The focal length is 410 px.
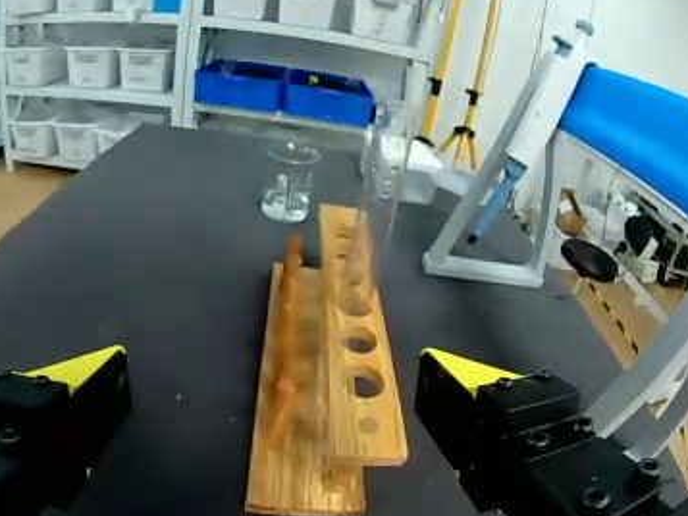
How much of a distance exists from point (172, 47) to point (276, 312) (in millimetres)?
2235

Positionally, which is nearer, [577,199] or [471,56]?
[471,56]

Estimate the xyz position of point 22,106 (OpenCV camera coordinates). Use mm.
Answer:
(-2000, -918, 1831)

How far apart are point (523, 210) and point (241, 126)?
2039 millimetres

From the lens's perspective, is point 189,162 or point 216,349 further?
point 189,162

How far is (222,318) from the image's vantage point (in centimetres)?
33.2

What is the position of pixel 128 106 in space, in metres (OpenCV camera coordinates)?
(-1.210, -0.849, 1.955)

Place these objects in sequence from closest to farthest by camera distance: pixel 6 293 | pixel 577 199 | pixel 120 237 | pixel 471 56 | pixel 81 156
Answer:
pixel 6 293
pixel 120 237
pixel 81 156
pixel 471 56
pixel 577 199

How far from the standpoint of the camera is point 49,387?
0.061 m

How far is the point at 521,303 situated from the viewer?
0.444 m

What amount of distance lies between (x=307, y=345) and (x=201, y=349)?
8.2 cm

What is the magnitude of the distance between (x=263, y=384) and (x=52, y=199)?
38.2cm

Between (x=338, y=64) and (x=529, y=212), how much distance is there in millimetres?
1681

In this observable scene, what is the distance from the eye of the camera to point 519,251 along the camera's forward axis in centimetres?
55.8

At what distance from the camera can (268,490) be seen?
204mm

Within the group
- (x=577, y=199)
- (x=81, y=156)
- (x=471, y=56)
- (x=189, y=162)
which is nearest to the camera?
(x=189, y=162)

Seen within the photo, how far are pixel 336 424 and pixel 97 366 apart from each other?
118 mm

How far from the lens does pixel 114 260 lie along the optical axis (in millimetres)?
355

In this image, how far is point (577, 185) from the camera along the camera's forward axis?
247.2 cm

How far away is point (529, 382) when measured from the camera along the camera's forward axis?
81 mm

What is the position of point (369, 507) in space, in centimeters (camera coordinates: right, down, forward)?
(2.2, 15.4, 21.8)

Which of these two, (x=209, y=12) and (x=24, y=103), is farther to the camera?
(x=24, y=103)

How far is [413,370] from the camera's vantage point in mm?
329
